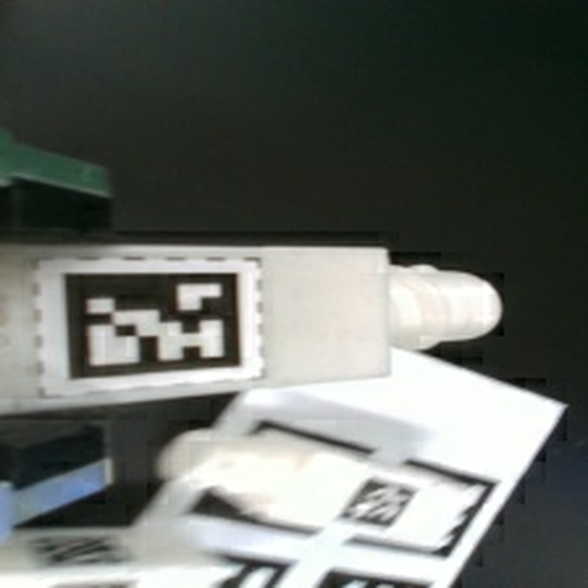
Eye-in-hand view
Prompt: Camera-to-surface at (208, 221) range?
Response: 19 cm

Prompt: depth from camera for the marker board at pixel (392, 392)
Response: 22 cm

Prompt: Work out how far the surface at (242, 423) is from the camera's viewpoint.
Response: 20 cm

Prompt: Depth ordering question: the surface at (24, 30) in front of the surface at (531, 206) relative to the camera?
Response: yep

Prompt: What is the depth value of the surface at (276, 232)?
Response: 20 cm

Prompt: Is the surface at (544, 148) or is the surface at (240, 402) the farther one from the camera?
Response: the surface at (544, 148)

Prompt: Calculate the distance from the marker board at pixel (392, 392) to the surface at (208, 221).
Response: 10 cm

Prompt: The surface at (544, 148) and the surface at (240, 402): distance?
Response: 18 cm

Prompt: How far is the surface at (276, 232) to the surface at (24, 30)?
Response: 10 cm

